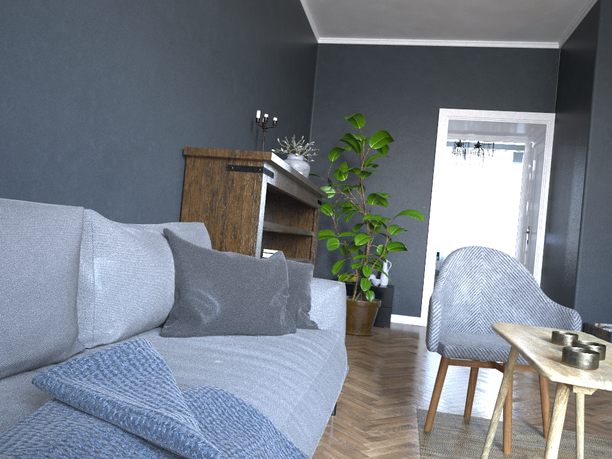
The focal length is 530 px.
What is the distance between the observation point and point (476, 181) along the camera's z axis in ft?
32.3

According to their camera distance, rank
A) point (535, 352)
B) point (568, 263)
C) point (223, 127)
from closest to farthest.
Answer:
point (535, 352)
point (223, 127)
point (568, 263)

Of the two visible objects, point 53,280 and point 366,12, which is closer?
point 53,280

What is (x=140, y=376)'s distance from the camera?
37.1 inches

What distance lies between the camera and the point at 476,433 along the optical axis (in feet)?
7.46

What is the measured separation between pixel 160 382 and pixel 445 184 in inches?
377

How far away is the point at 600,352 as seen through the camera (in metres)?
1.21

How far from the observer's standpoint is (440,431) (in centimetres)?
225

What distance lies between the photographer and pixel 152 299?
159 cm

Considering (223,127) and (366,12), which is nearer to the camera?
(223,127)

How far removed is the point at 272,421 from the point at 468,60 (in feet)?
17.3

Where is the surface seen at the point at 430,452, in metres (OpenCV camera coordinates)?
(0.47, 0.81, 2.01)

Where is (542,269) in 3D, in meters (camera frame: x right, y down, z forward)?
(2.35, 0.32, 5.26)

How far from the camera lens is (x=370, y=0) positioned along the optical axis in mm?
4821

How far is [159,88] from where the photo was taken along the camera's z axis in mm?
2366

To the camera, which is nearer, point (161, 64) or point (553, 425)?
point (553, 425)

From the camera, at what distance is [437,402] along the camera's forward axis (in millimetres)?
2244

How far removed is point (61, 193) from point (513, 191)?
9.70 metres

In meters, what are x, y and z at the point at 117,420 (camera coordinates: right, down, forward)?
(-0.27, 0.26, 0.77)

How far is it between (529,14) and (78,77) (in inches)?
172

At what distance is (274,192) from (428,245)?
2012 millimetres

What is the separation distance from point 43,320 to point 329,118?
196 inches

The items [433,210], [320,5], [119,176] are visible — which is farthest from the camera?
[433,210]
